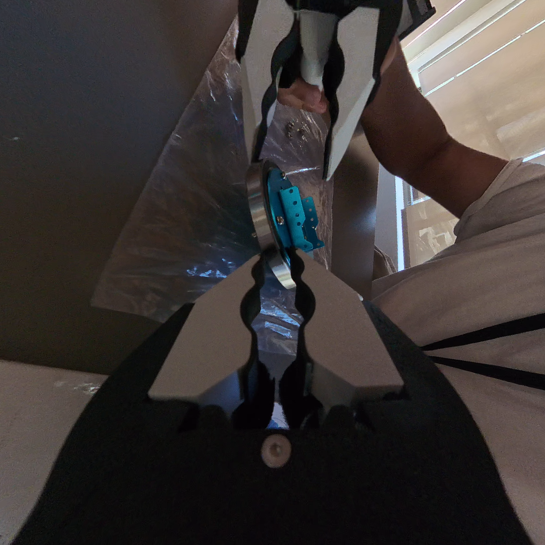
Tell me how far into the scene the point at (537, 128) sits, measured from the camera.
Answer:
The distance between the camera and the point at (537, 128) comes out to 220 centimetres.
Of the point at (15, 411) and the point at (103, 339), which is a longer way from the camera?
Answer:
For the point at (15, 411) versus the point at (103, 339), the deeper object is the point at (103, 339).
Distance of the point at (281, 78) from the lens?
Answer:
Relative to the camera, the point at (281, 78) sits at a depth of 21 centimetres.
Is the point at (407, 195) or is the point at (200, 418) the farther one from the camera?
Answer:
Out of the point at (407, 195) and the point at (200, 418), the one further from the camera is the point at (407, 195).
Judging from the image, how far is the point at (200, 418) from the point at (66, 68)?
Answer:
The distance from the point at (200, 418) to the point at (66, 68) is 16 centimetres.
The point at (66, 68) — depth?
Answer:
The point at (66, 68) is at a depth of 12 centimetres.
